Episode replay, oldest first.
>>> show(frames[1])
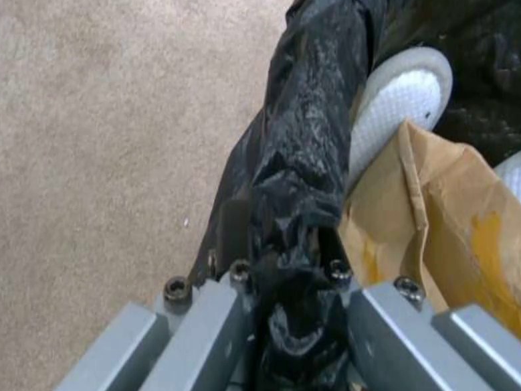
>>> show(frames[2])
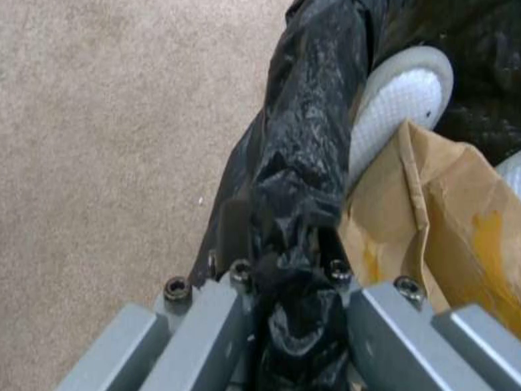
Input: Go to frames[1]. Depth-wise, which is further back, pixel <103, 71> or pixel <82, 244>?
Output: Pixel <103, 71>
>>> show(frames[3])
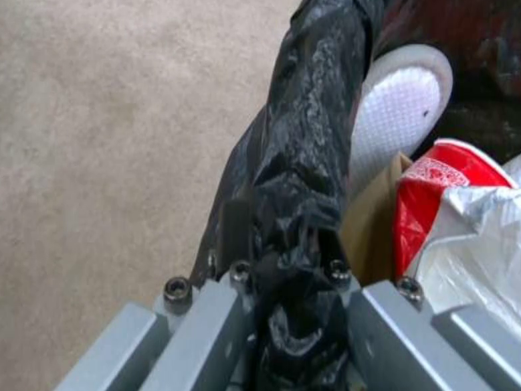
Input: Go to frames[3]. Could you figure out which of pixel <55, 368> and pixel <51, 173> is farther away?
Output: Pixel <51, 173>
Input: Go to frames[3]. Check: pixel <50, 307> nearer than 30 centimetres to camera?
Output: No
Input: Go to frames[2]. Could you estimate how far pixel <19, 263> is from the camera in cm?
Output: 32.5 centimetres
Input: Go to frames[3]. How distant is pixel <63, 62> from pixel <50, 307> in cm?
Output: 34.7 centimetres
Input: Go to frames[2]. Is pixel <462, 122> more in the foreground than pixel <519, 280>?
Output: No
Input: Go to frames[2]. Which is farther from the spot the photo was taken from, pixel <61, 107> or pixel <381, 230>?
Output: Pixel <61, 107>
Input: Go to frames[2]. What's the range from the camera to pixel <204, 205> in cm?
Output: 41.8 centimetres
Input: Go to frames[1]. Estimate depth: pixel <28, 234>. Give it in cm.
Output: 35.9 centimetres
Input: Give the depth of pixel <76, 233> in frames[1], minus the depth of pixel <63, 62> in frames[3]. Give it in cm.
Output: -19.0 centimetres
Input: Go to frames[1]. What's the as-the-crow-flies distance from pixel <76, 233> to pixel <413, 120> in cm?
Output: 36.8 centimetres
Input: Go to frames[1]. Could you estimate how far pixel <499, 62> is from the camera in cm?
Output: 17.6 centimetres
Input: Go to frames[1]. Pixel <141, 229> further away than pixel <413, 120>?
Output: Yes
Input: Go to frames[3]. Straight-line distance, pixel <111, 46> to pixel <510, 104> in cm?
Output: 64.1 centimetres
